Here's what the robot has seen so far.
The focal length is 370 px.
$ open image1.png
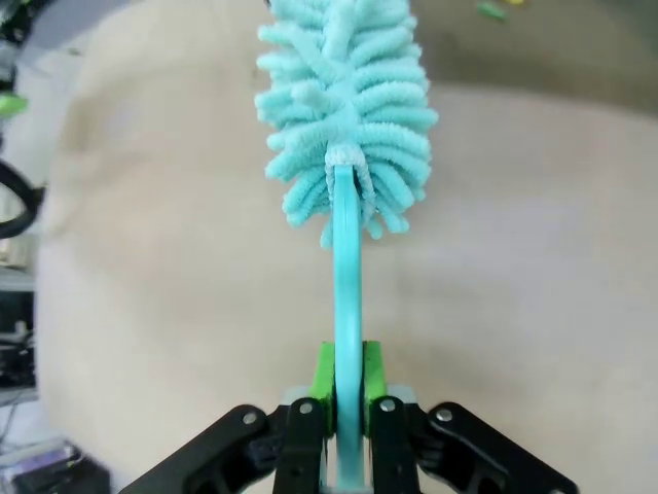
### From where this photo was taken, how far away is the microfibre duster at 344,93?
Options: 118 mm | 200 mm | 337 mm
118 mm

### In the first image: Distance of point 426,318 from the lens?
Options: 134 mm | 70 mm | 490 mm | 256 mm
256 mm

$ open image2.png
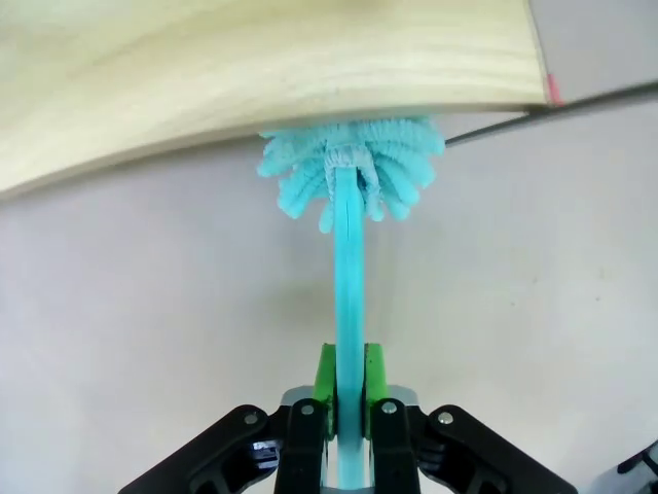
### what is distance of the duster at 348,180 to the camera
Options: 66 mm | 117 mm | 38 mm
117 mm

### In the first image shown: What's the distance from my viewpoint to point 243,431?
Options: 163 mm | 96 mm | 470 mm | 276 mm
96 mm

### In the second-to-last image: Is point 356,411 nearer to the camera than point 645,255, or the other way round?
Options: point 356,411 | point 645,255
point 356,411

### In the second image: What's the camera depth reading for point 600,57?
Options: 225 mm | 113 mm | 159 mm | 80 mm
225 mm

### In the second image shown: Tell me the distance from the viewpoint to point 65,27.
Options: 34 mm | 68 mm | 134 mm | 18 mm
68 mm

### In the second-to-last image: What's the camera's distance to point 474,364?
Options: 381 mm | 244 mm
244 mm

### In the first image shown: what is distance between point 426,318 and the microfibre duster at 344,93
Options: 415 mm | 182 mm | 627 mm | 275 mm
182 mm

